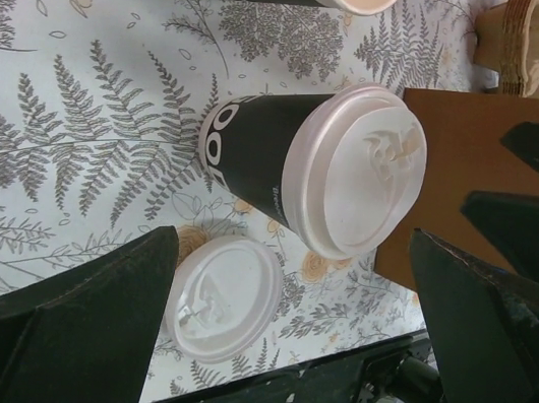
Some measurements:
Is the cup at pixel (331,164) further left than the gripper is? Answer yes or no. no
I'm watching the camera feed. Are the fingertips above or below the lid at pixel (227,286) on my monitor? above
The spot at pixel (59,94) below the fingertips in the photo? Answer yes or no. no
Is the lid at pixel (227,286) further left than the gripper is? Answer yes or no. yes
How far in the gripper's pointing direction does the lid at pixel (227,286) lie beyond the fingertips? about 4.8 cm
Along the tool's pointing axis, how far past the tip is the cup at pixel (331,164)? about 3.8 cm
